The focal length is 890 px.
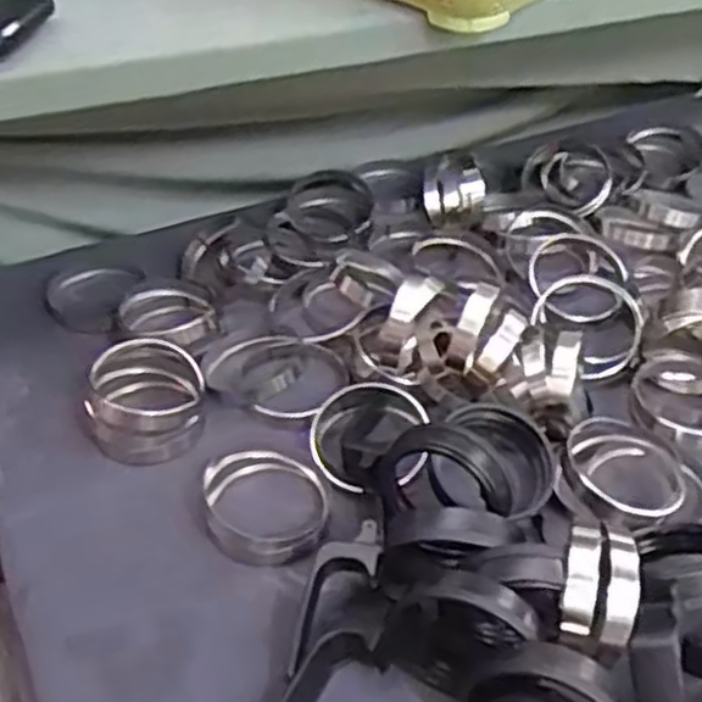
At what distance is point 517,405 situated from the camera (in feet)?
1.771

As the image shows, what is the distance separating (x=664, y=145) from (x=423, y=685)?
0.600 meters

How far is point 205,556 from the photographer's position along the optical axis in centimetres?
49.0

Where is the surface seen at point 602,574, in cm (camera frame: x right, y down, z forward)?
(11.7, 10.4, 41.2)

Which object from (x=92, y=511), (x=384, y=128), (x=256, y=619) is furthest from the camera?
(x=384, y=128)

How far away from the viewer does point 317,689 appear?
42.8 cm

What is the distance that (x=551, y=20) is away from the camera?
62.7 cm

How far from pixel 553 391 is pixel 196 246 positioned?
313 mm

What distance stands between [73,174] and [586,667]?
54.5cm

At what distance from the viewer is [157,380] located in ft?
1.948

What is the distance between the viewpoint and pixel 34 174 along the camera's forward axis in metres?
0.704

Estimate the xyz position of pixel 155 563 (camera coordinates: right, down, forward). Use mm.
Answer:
(-108, 117, 489)

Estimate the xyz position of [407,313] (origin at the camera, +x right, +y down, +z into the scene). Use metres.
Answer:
(0.035, -0.023, 0.554)

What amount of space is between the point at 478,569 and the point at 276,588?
123 mm

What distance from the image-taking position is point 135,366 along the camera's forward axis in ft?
1.913

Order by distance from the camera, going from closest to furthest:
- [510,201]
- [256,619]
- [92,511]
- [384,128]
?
[256,619] < [92,511] < [510,201] < [384,128]

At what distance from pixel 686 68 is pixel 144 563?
2.425ft

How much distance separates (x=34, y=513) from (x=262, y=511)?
0.443 ft

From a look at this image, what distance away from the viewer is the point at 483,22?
0.578 meters

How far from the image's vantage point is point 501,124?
0.925m

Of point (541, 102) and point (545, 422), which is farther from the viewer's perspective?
point (541, 102)

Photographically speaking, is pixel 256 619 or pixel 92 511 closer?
pixel 256 619

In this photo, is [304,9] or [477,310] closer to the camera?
[477,310]
